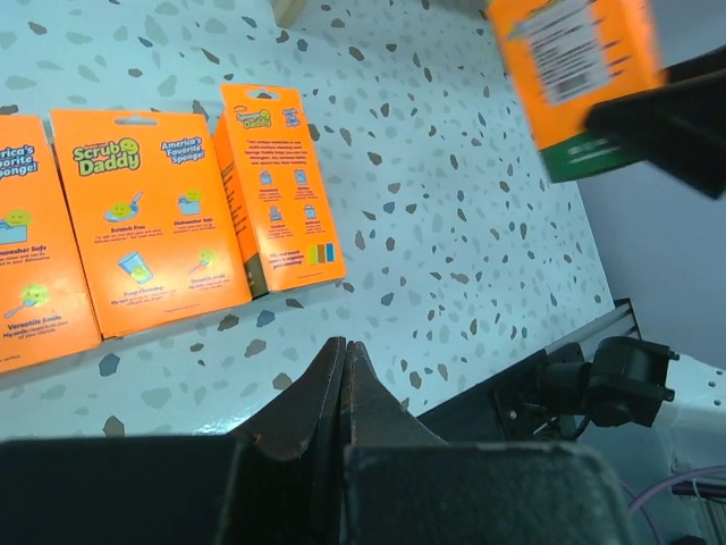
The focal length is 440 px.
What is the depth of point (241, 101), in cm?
33.1
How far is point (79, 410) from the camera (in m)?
0.293
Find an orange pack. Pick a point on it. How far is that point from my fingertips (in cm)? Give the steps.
Where the fingertips would meet: pixel (345, 349), depth ≈ 14.8 cm
Orange pack: pixel (148, 203), depth ≈ 30.2 cm
Forward = object depth − fingertip depth = 30.2 − 14.8 = 15.4 cm
Right of the fingertips ≈ -14.5 cm
Down from the fingertips ≈ -7.4 cm
Total distance = √(forward² + right² + down²) = √(15.4² + (-14.5)² + (-7.4)²) = 22.4 cm
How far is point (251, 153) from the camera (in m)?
0.328
